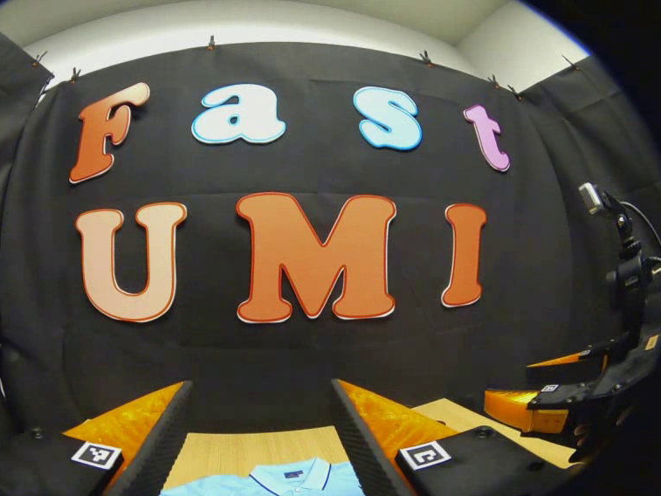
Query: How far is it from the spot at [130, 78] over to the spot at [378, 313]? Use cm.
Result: About 105.9 centimetres
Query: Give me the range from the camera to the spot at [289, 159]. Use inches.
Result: About 25.1 inches
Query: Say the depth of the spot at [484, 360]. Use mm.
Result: About 755 millimetres
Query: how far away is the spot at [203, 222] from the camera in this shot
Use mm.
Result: About 570 millimetres
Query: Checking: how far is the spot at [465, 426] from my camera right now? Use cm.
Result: About 54.7 centimetres
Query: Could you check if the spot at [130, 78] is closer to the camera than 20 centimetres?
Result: No
